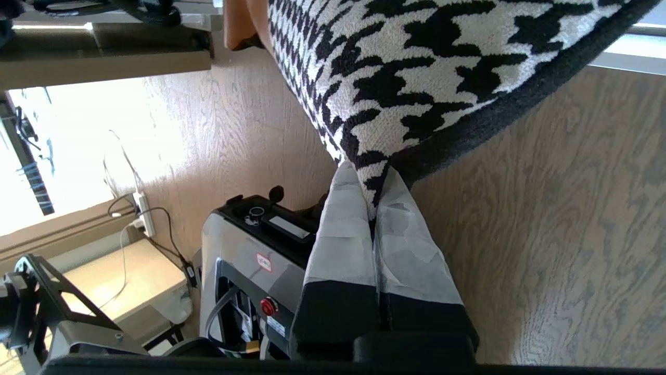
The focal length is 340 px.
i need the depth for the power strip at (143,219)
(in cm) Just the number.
149.5
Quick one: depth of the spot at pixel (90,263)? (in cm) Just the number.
149.9
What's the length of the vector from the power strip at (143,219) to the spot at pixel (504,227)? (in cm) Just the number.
148.9
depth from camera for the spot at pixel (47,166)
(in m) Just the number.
2.602
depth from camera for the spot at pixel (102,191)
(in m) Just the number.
1.871
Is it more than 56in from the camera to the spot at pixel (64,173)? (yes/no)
Yes.
